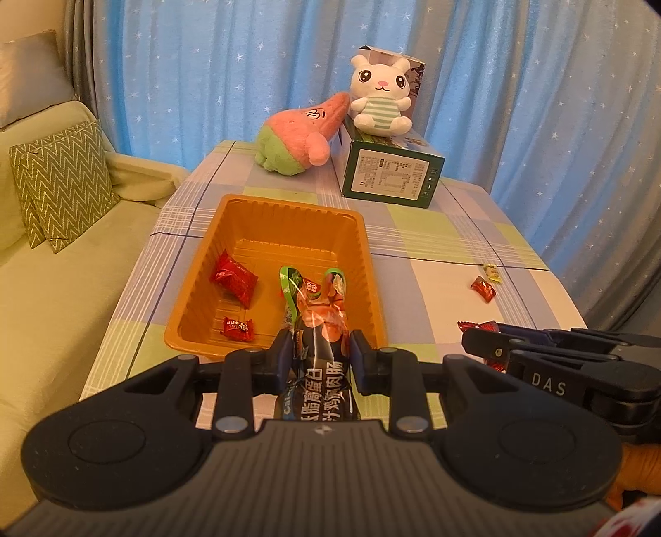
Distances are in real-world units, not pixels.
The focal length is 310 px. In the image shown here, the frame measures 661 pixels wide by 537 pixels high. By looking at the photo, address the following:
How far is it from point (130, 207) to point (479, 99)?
1291 millimetres

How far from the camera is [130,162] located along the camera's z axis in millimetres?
1004

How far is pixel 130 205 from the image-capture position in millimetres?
1033

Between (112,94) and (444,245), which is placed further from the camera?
(112,94)

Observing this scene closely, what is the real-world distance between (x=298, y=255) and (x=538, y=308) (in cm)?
45.3

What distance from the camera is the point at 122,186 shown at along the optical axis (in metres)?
1.044

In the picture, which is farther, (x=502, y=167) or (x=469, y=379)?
(x=502, y=167)

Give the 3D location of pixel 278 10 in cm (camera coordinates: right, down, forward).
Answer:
(-13.0, -73.2, 67.5)

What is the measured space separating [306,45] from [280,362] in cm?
97.9

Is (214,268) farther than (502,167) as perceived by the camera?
No

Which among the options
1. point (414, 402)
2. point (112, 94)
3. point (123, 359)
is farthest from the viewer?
point (112, 94)

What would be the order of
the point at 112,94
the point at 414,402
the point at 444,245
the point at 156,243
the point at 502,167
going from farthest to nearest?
the point at 112,94
the point at 502,167
the point at 444,245
the point at 156,243
the point at 414,402

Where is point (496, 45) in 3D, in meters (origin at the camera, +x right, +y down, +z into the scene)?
(0.505, -0.625, 0.621)

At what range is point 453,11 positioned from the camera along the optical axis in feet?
1.871

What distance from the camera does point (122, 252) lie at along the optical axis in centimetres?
85.1

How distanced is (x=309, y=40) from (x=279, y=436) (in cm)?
101.2

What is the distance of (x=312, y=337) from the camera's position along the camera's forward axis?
0.144 m

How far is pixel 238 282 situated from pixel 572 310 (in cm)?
64.2

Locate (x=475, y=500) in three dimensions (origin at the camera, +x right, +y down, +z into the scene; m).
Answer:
(0.026, 0.041, 0.036)

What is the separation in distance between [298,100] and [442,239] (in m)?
0.661

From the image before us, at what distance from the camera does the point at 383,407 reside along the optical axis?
30.3cm

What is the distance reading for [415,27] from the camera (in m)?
0.634

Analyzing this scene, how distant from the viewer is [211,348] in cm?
25.7
